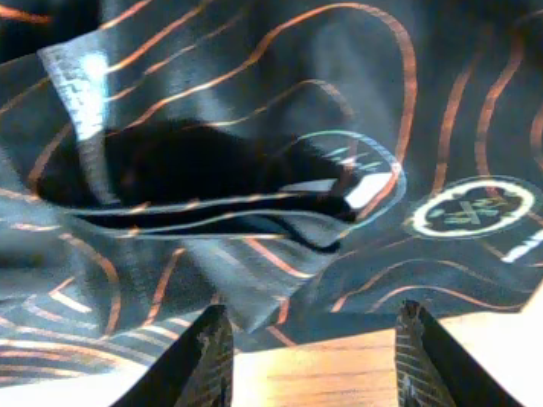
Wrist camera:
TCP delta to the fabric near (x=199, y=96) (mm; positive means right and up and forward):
-31, +31, +58
